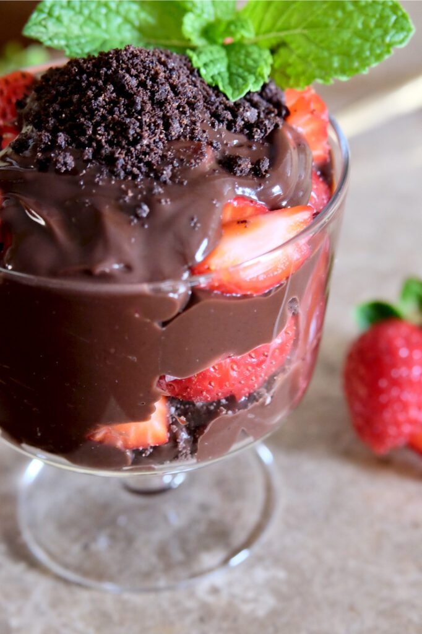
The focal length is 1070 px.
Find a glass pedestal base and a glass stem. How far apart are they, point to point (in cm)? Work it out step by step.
Glass pedestal base: at (146, 522), depth: about 27.6 cm
Glass stem: at (153, 483), depth: about 28.5 cm
Offset in the image plane: about 0.9 cm
Depth offset = 28.5 - 27.6 = 0.9 cm
Straight-line distance = sqrt(offset in the image plane^2 + depth offset^2) = sqrt(0.9^2 + 0.9^2) = 1.3 cm
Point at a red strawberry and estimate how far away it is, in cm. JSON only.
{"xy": [234, 372], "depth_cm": 20.8}
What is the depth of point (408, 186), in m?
0.376
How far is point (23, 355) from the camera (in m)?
0.205
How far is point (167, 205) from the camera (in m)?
0.199
